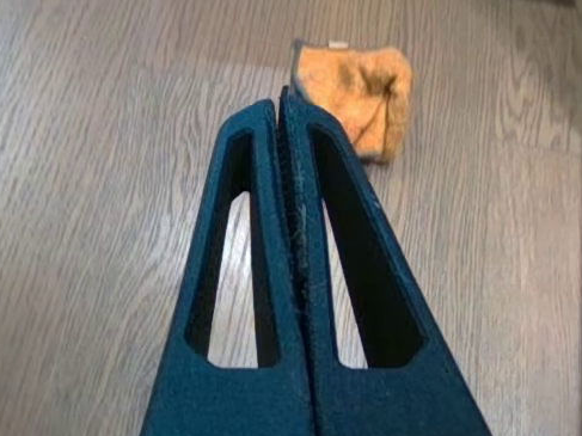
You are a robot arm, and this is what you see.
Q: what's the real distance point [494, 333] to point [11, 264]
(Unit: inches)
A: approx 17.9 inches
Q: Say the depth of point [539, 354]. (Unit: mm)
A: I'd estimate 738 millimetres.
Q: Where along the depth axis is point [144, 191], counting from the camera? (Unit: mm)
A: It's 740 millimetres away.
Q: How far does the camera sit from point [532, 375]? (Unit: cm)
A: Looks like 72.9 centimetres.
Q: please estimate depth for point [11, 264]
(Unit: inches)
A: Somewhere near 27.4 inches.
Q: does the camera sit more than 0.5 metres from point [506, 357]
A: Yes.
